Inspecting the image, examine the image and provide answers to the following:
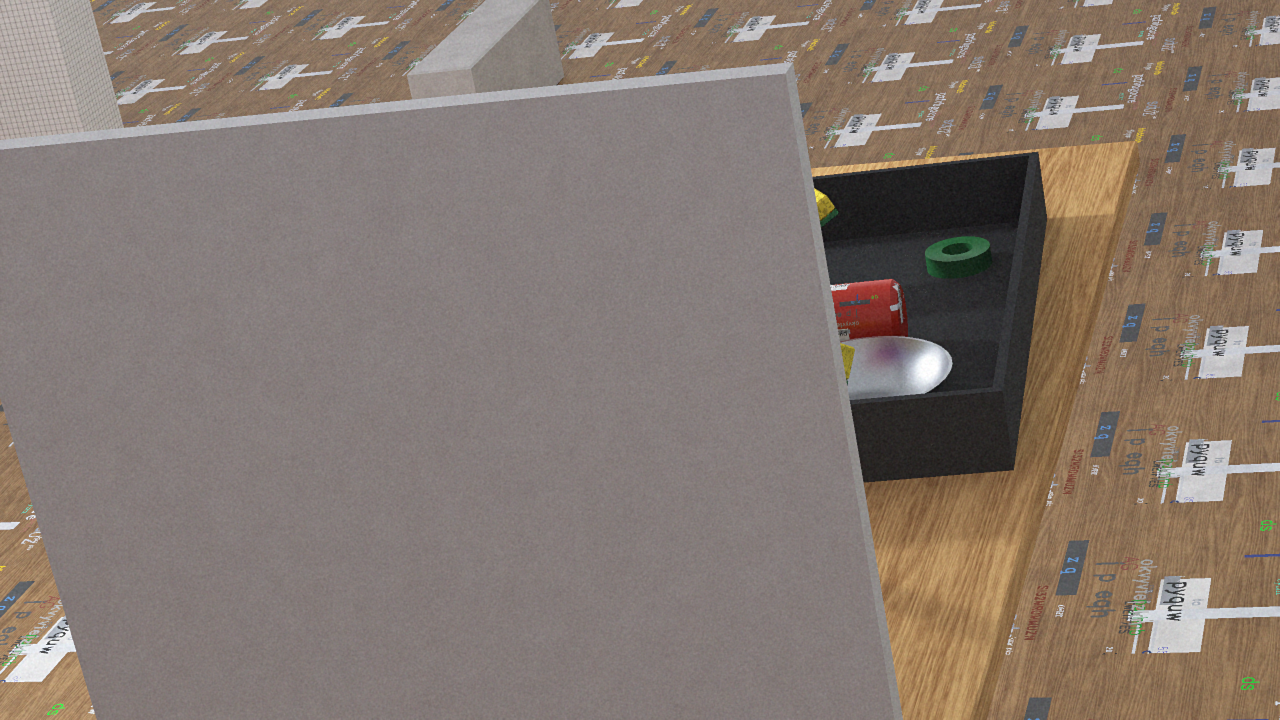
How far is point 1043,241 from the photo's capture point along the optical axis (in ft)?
8.963

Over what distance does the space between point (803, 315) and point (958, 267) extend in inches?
46.10

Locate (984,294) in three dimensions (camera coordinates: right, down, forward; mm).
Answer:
(342, -65, 2629)

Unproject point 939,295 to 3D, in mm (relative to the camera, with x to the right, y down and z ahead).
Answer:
(299, -64, 2648)

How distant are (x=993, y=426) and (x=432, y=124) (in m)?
0.846

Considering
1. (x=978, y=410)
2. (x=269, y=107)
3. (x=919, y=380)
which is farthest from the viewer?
(x=269, y=107)

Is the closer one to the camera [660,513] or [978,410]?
[660,513]

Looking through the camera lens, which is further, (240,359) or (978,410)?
(978,410)

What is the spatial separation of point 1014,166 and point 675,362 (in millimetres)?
1280

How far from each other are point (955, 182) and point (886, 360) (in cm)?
38.9

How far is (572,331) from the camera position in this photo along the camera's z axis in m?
1.575

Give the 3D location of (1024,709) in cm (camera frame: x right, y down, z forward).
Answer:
(45.8, 41.6, 315.8)

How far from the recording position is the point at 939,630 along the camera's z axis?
6.667 ft

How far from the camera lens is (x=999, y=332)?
99.79 inches

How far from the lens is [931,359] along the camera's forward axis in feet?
7.983

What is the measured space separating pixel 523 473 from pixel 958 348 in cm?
97.1

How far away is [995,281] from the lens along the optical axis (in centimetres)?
265.5

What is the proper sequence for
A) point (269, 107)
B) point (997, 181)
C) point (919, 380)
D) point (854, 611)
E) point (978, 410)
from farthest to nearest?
point (269, 107) > point (997, 181) > point (919, 380) > point (978, 410) > point (854, 611)

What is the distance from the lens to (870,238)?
2.832m

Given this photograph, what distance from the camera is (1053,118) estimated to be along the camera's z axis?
5.131 m

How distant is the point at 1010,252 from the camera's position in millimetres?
2720

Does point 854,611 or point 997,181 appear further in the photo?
point 997,181

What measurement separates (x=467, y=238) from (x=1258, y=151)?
134.85 inches
